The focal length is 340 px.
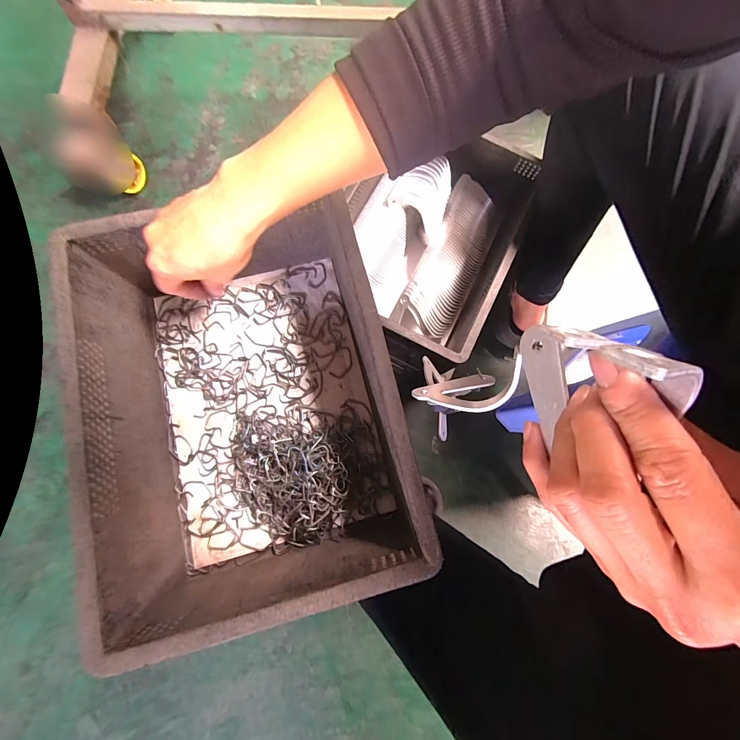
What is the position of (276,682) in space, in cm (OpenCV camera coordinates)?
(-14.9, 49.8, 54.3)

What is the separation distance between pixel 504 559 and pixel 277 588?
0.467 meters

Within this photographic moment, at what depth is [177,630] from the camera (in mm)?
232

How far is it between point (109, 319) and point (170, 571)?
9.33 inches

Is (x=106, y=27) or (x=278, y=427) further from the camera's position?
(x=106, y=27)

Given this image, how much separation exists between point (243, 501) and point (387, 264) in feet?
1.389

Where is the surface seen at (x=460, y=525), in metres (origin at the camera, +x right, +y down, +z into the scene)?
(0.160, 0.276, 0.603)

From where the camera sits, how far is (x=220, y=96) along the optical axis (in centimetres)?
77.1

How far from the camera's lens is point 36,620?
54.2cm

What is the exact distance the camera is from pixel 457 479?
2.013 feet

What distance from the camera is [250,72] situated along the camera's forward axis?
2.562 ft

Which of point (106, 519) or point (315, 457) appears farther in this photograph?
point (315, 457)

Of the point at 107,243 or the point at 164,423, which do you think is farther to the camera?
the point at 164,423

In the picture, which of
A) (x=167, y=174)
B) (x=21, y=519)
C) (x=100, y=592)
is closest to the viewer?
(x=100, y=592)

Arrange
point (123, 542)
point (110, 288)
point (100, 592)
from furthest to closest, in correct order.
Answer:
point (110, 288)
point (123, 542)
point (100, 592)

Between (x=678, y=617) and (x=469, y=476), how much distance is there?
0.524m

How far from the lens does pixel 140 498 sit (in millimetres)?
293

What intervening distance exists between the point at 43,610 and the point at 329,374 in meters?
0.634

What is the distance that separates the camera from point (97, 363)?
0.282 m

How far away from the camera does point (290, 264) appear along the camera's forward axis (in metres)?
0.400

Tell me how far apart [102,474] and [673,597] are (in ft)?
1.104

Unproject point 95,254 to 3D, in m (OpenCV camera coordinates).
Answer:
(-0.246, -0.104, 0.305)

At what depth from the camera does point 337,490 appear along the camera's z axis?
336 mm
